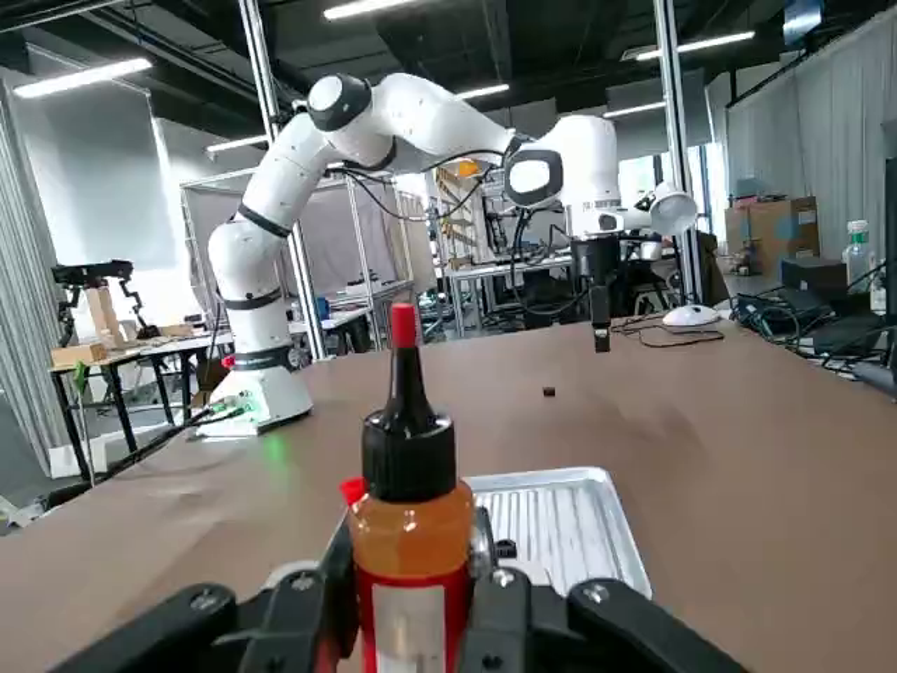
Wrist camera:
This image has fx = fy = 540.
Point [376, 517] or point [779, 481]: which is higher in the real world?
point [376, 517]
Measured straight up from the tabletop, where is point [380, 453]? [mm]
252mm
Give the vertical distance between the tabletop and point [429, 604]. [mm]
219mm
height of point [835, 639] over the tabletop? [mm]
0mm
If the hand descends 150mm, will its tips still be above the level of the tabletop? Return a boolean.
true
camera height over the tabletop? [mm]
293mm
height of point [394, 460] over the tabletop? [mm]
250mm
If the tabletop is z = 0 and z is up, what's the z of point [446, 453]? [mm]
249mm
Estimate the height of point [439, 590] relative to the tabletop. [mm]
222mm
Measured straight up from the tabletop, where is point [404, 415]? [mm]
259mm
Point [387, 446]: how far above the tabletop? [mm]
253mm
